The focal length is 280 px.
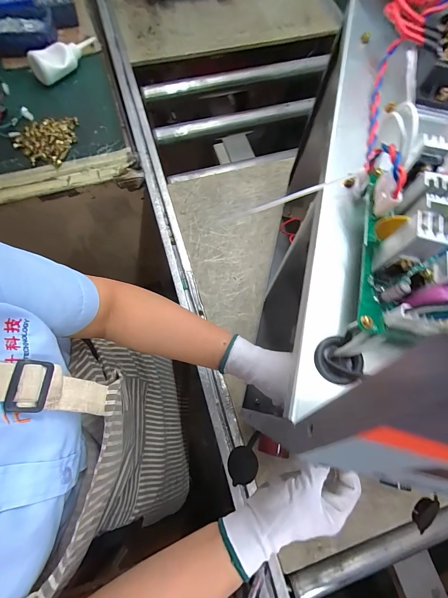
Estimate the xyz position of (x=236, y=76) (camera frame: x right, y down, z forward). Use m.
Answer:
(0.035, -0.607, 0.775)

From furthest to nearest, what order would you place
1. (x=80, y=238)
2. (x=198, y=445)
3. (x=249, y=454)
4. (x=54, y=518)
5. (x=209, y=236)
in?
(x=198, y=445), (x=80, y=238), (x=209, y=236), (x=249, y=454), (x=54, y=518)

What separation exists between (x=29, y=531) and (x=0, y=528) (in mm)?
23

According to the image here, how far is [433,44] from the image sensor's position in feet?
0.750

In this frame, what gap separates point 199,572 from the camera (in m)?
0.276

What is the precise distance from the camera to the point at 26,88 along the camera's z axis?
2.308ft

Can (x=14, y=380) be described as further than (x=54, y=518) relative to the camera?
No

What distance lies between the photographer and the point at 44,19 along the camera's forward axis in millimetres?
711

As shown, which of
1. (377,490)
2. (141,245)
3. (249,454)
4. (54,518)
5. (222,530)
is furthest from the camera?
(141,245)

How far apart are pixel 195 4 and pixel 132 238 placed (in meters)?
0.752

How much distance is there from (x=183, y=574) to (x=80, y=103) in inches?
35.54

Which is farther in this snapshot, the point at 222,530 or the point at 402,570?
the point at 402,570

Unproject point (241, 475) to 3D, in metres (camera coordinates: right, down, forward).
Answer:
(0.020, 0.210, 0.338)

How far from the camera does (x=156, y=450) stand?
564 millimetres

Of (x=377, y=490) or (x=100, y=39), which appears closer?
(x=377, y=490)

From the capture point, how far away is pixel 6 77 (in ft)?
2.355

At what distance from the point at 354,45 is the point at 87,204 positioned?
57.3 centimetres

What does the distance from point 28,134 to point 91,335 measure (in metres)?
0.562

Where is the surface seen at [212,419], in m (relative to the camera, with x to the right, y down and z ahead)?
(-0.019, 0.196, 0.462)

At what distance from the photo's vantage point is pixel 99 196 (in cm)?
63.9

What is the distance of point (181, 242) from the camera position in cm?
57.3

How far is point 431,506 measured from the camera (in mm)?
338

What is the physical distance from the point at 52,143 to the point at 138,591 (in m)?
0.769
